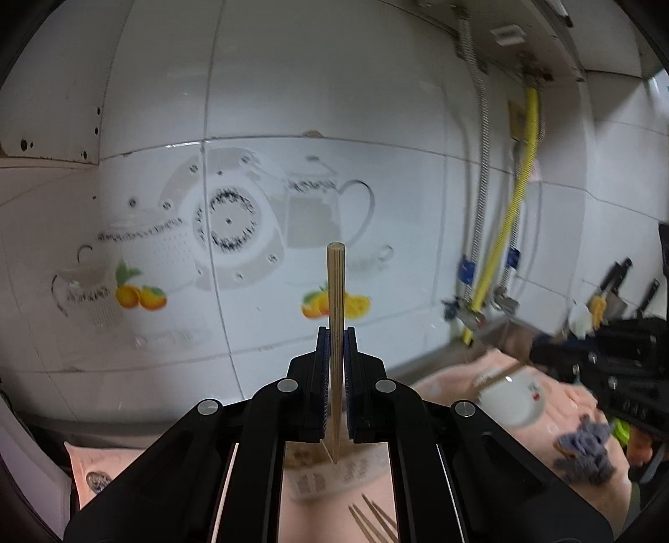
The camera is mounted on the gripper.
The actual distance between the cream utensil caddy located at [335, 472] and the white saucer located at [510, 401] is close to 0.424 metres.
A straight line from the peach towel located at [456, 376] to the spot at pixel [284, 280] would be 0.418 metres long.
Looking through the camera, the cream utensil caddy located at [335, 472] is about 0.244 metres away.
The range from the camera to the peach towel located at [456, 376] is 0.470 metres.
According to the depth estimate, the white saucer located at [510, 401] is 0.417 metres from the camera.
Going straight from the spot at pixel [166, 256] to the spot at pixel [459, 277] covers 0.451 metres.
